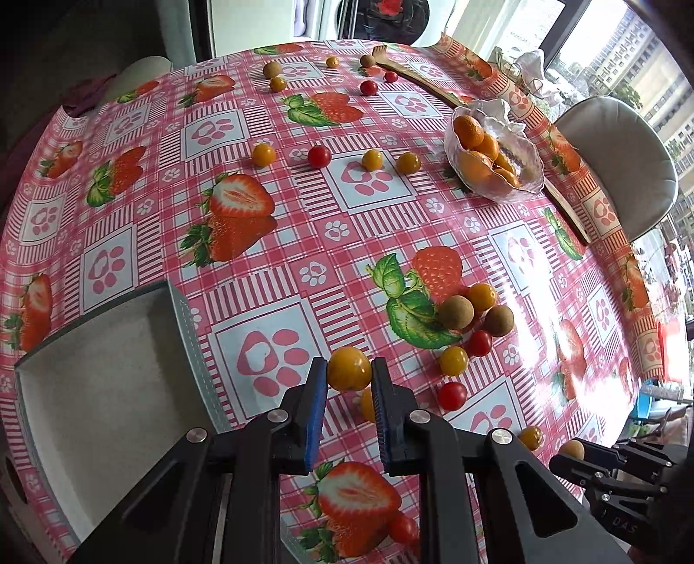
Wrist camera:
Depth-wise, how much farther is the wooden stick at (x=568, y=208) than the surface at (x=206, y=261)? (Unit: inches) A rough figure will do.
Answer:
Just about 4 in.
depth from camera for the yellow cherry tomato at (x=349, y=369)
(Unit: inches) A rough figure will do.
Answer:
Somewhere near 4 in.
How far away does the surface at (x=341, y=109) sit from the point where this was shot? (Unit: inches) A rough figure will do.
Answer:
The camera is 10 in from the surface at (x=341, y=109).
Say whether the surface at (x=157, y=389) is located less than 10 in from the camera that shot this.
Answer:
yes
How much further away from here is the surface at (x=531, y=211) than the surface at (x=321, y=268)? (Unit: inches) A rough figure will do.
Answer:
3 in behind.
